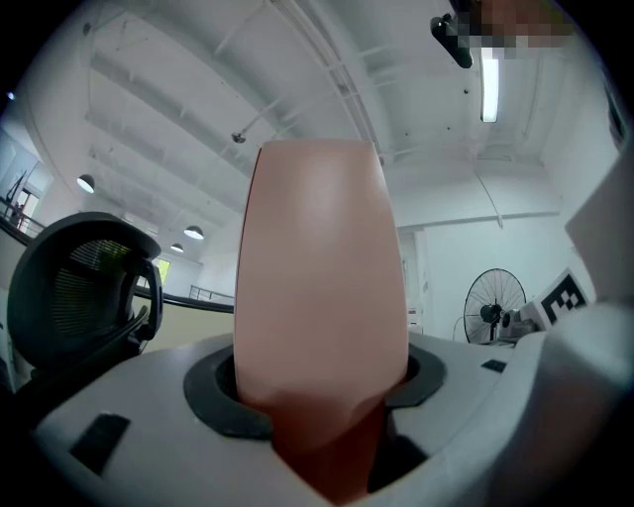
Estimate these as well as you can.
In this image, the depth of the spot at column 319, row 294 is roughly 2.4 inches.
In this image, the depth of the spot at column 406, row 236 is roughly 135.7 inches.
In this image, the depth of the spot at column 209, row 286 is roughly 171.5 inches.
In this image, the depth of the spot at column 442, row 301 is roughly 51.2 inches.
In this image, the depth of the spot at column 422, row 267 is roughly 89.5 inches.
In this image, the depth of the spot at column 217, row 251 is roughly 183.7 inches.
